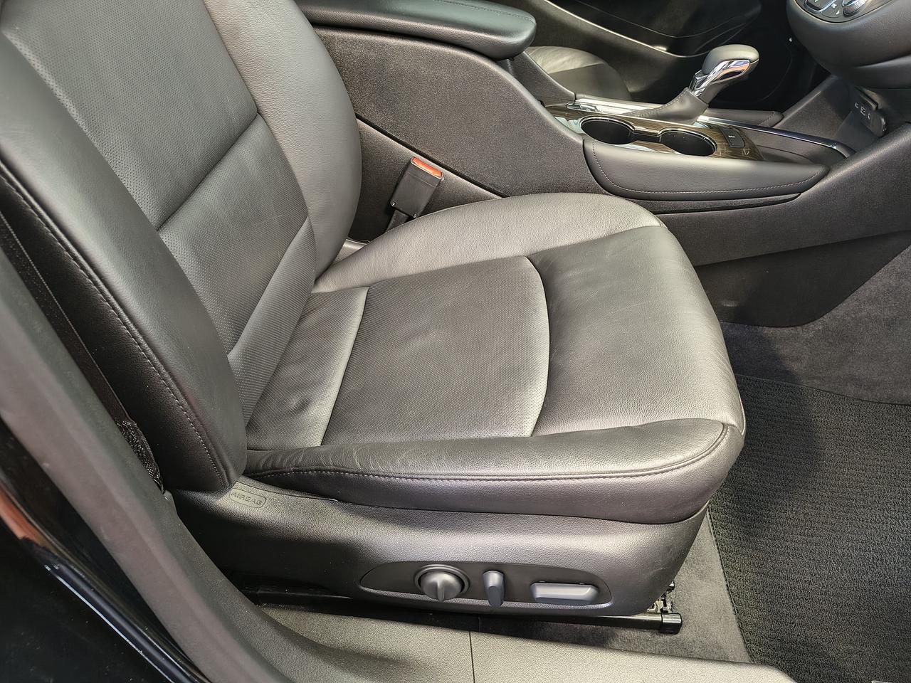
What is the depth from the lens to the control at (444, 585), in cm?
69.0
